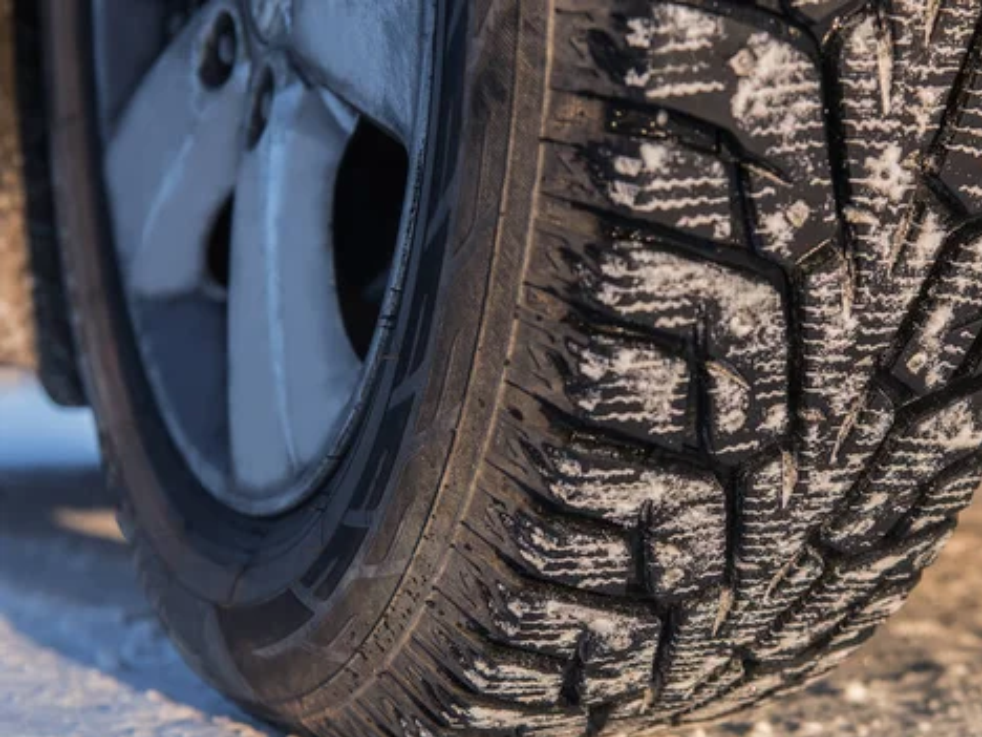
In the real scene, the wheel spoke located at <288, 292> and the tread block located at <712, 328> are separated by 21.2 cm, point to point.
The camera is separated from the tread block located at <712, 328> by 63.9 cm.
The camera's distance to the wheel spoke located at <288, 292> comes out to 78.9 cm.
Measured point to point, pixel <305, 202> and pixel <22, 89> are 23.1 cm apart.
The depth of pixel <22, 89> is 94.7 cm.
